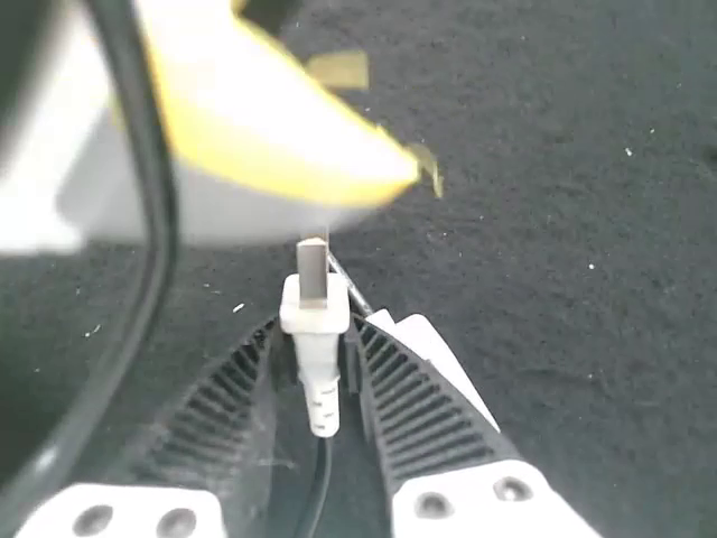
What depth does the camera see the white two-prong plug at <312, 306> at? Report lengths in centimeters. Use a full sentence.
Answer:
The camera is separated from the white two-prong plug at <312, 306> by 12 centimeters.
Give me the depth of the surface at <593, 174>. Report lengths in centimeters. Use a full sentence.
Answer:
In this image, the depth of the surface at <593, 174> is roughly 23 centimeters.
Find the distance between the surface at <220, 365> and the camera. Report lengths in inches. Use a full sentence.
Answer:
Along the camera's viewing axis, the surface at <220, 365> is 4 inches out.
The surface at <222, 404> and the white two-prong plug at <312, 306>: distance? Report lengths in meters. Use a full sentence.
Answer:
The real-world distance between the surface at <222, 404> and the white two-prong plug at <312, 306> is approximately 0.03 meters.
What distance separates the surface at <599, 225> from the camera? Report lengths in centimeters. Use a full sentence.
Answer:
The distance from the camera to the surface at <599, 225> is 22 centimeters.
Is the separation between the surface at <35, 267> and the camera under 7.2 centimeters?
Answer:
no
